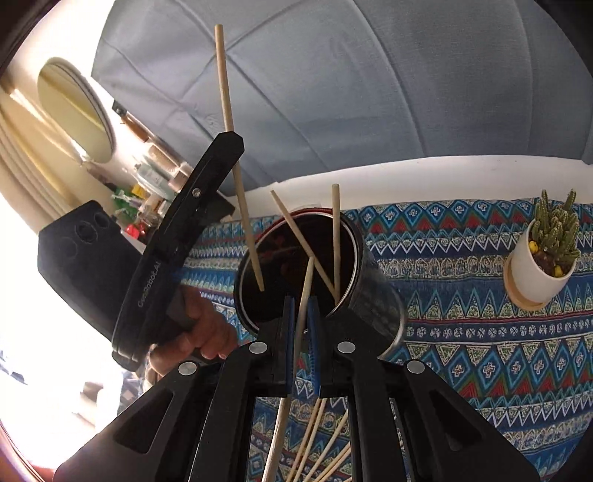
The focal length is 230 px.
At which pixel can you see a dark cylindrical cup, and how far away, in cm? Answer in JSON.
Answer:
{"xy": [374, 296], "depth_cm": 14.8}

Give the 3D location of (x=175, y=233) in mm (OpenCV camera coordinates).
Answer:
(-62, -7, 105)

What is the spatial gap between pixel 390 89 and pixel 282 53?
16.1cm

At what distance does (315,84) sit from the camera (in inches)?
10.90

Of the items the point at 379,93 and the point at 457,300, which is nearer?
the point at 457,300

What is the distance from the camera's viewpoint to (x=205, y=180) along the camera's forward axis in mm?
117

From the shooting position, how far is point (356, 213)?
36.2 cm

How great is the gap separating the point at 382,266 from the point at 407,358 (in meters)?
0.128

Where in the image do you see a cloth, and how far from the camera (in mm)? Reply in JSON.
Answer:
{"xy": [482, 333], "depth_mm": 174}

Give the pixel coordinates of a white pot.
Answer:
[539, 274]

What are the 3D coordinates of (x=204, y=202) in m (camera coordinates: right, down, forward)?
(-0.051, -0.025, 0.119)

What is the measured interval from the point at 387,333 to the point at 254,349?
161 millimetres

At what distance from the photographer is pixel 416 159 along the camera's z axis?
1.102 ft

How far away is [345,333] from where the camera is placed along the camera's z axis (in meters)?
0.094

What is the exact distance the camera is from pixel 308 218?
0.184m

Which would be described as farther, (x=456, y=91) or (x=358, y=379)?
(x=456, y=91)

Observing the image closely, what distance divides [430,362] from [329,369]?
19.8cm

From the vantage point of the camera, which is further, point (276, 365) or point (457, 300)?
point (457, 300)

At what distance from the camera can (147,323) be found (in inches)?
3.97

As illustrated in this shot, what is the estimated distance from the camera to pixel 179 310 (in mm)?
149
